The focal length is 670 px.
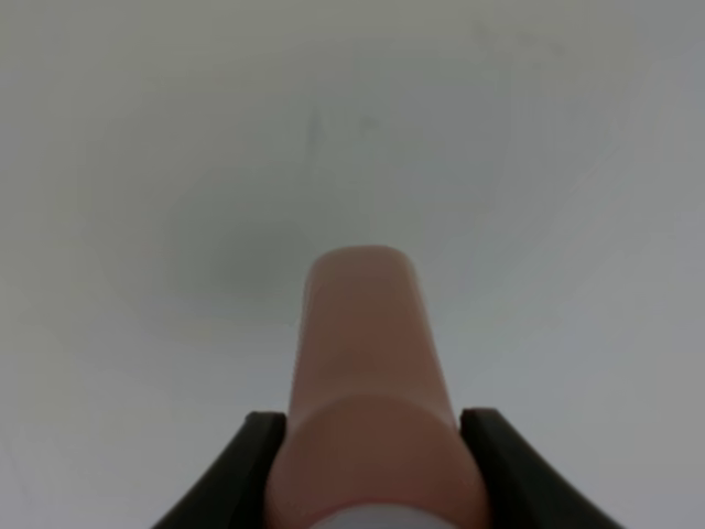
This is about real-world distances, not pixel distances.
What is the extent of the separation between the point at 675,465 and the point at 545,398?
59 millimetres

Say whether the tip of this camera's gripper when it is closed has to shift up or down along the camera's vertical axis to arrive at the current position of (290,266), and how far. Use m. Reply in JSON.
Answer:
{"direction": "up", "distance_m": 0.031}

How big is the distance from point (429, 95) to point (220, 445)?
138mm

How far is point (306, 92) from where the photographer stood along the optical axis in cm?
21.5

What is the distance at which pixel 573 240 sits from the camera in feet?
0.774

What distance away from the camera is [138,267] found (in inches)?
8.64

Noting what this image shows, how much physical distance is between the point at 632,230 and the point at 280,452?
17.7cm

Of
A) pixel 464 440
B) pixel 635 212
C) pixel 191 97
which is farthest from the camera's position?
pixel 635 212

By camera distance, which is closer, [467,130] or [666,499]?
[467,130]

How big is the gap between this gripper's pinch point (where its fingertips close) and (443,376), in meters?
0.114

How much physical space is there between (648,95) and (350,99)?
102 millimetres

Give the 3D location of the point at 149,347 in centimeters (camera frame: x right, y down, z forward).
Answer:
(-7.0, 2.6, 22.4)

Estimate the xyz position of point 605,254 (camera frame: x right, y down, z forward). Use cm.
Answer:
(8.7, -0.5, 23.8)

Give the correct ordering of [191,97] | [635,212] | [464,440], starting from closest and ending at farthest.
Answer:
[464,440]
[191,97]
[635,212]

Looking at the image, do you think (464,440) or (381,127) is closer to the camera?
(464,440)

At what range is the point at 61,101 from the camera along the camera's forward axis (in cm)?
20.8

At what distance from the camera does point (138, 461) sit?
0.230 meters

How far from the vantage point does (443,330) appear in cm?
23.6

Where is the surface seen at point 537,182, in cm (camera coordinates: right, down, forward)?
(6.1, -3.0, 23.1)

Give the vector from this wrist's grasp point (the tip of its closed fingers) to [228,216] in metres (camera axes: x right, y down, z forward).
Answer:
(-0.046, -0.047, 0.096)

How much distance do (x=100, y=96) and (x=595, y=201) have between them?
0.548 feet

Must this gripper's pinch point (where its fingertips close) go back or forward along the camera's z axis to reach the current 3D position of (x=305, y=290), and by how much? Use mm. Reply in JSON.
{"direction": "forward", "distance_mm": 99}

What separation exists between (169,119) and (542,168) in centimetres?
12.5

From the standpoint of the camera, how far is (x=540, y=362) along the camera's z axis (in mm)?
242

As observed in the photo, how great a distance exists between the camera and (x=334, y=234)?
0.737 feet

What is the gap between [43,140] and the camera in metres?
0.209

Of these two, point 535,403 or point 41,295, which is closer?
point 41,295
